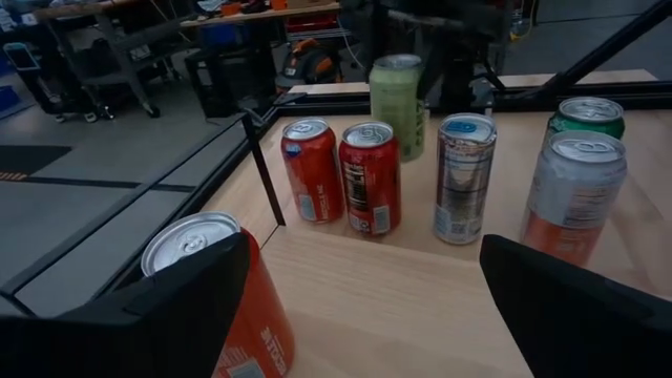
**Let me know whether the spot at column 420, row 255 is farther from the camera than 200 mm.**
yes

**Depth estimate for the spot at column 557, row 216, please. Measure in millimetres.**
about 303 mm

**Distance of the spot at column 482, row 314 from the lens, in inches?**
about 10.4 in

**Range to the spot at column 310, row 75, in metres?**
about 2.163 m

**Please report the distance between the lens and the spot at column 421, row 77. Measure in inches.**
about 14.7 in

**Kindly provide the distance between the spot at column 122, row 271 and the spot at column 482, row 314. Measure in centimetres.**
about 39.1 cm

